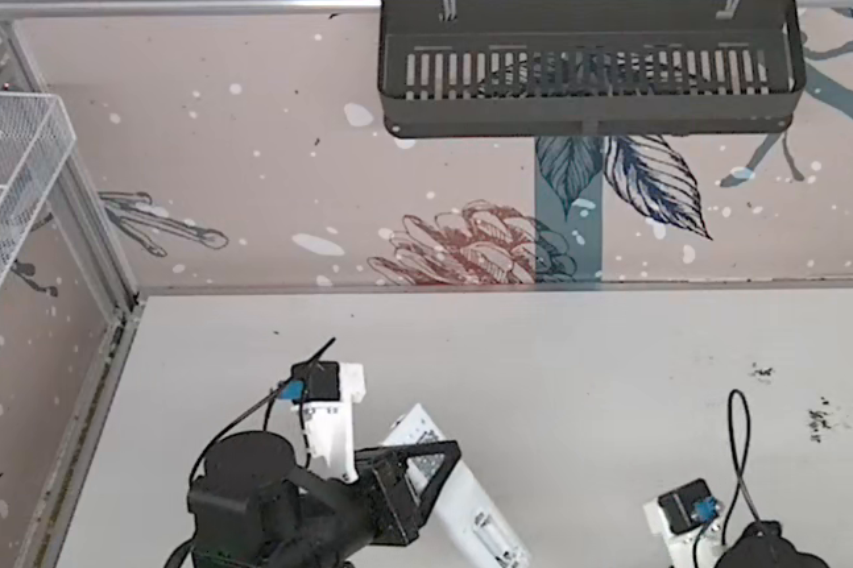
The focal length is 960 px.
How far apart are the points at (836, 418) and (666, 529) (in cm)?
48.9
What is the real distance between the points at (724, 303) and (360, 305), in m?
0.483
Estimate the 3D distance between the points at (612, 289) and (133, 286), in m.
0.648
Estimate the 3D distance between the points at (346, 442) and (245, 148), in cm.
57.9
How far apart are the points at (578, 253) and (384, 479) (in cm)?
64.2
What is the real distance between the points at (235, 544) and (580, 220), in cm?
73.9
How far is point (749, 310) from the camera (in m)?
1.251
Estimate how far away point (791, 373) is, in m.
1.152
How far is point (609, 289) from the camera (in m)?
1.308
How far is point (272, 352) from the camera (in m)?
1.214
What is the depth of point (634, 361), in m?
1.180
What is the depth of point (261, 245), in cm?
126.1
